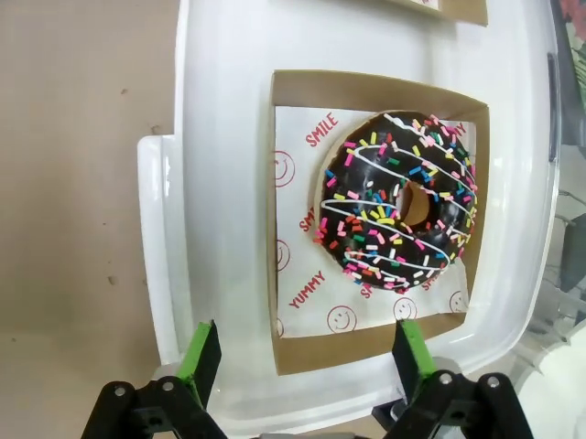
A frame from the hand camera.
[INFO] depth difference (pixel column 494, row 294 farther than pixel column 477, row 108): 0.086m.
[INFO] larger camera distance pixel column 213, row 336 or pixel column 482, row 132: Pixel column 482, row 132.
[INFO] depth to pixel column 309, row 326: 0.183m.
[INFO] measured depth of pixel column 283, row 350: 0.171m.
